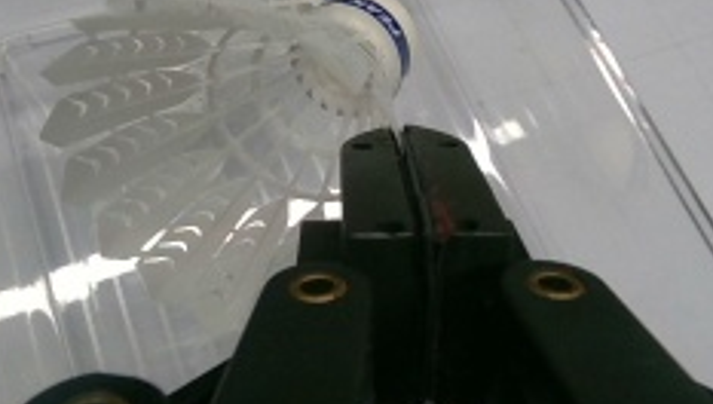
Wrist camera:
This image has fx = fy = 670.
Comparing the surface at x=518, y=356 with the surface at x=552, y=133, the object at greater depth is the surface at x=552, y=133.
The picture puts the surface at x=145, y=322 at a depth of 20 cm.
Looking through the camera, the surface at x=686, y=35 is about 27 cm away.
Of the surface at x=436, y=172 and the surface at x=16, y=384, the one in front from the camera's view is the surface at x=436, y=172.
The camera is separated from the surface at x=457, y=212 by 9 cm.
